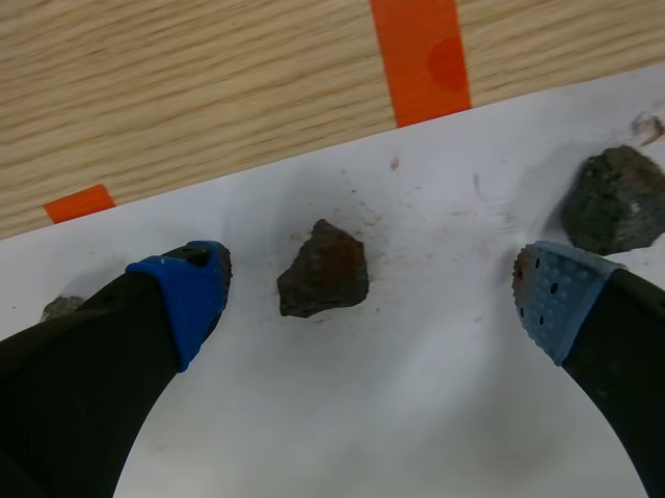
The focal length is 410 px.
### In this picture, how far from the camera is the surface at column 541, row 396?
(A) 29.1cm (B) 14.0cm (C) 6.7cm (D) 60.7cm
(B) 14.0cm

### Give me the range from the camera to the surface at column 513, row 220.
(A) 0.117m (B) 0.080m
(A) 0.117m

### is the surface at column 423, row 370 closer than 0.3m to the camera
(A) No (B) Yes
(B) Yes

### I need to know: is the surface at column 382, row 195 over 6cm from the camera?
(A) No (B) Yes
(B) Yes

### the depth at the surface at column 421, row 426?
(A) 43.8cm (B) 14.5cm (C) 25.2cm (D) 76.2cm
(B) 14.5cm

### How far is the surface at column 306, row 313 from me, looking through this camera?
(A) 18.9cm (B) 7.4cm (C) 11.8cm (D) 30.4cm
(C) 11.8cm

